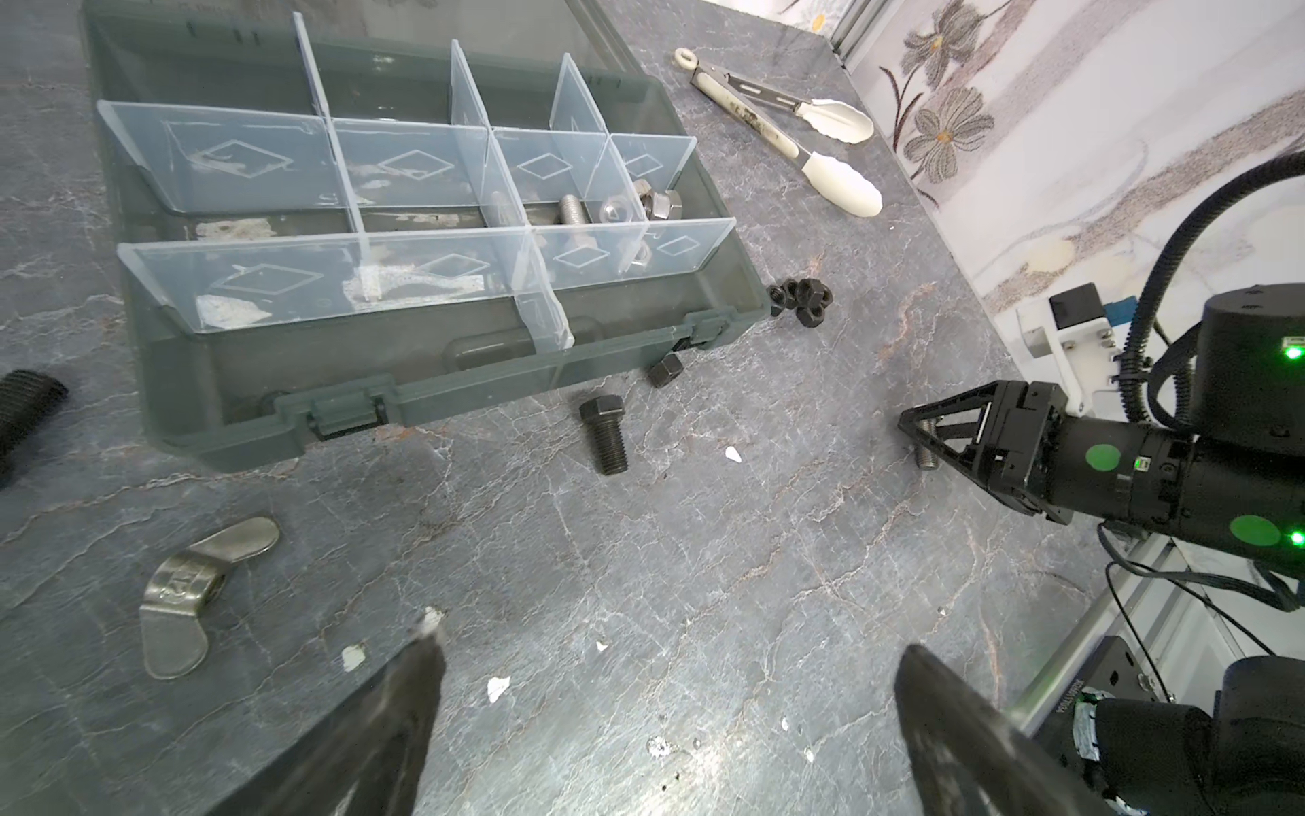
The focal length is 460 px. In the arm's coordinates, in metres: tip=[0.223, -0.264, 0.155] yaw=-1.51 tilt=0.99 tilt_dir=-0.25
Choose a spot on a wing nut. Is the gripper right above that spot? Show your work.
Wing nut: pixel (191, 587)
Spot straight below the gripper: (527, 654)
Offset right in the picture ≈ -0.124 m
Offset up in the picture ≈ 0.022 m
Picture right, in the arm's axes = (cos(yaw), sin(yaw)) = (cos(-1.51), sin(-1.51)) = (0.061, -0.998)
Picture up, in the arm's axes = (-sin(yaw), cos(yaw)) = (0.998, 0.061)
Move = offset right × picture right + offset up × picture up = -0.124 × (0.061, -0.998) + 0.022 × (0.998, 0.061) = (0.014, 0.125) m
Goal = tip + move = (0.223, -0.264) + (0.014, 0.125) = (0.237, -0.139) m
Length of the move = √(0.014² + 0.125²) = 0.126 m
Lined up (within 0.02 m)? 0.126 ≥ 0.02, so no
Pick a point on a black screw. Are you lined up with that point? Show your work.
Black screw: pixel (603, 434)
Spot straight below the gripper: (527, 654)
Offset right in the picture ≈ 0.026 m
Offset up in the picture ≈ 0.102 m
Picture right, in the arm's axes = (cos(yaw), sin(yaw)) = (cos(-1.51), sin(-1.51)) = (0.061, -0.998)
Picture up, in the arm's axes = (-sin(yaw), cos(yaw)) = (0.998, 0.061)
Move = offset right × picture right + offset up × picture up = 0.026 × (0.061, -0.998) + 0.102 × (0.998, 0.061) = (0.103, -0.020) m
Goal = tip + move = (0.223, -0.264) + (0.103, -0.020) = (0.326, -0.284) m
Length of the move = √(0.103² + (-0.020)²) = 0.105 m
Lined up (within 0.02 m)? 0.105 ≥ 0.02, so no
